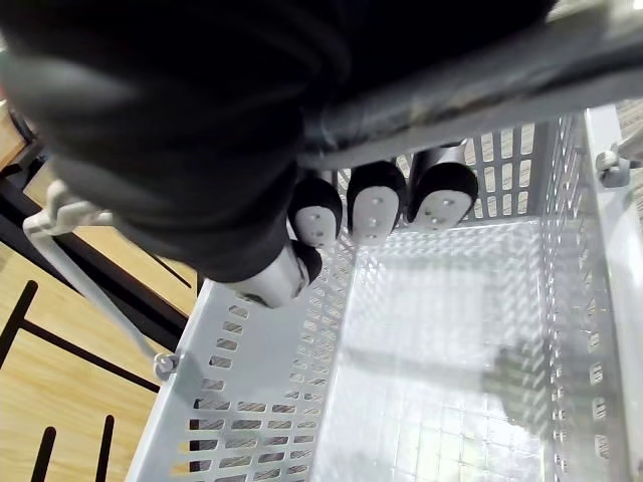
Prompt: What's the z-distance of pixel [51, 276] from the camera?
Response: 50.2 cm

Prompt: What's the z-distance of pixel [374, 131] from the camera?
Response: 6.2 cm

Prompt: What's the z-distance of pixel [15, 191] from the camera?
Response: 50.3 cm

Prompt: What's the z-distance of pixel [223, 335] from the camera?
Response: 22.0 cm

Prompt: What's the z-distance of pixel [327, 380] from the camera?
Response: 33.0 cm

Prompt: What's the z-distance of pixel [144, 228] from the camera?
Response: 6.3 cm

